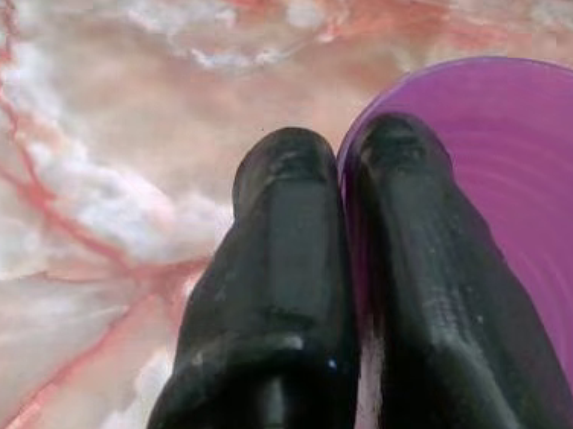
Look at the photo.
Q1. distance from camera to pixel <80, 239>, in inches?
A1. 11.0 in

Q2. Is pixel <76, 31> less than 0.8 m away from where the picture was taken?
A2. yes

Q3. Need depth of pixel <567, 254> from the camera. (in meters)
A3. 0.128 m

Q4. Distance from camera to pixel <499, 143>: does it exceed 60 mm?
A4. yes

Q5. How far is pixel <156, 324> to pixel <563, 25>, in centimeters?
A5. 51.8 cm

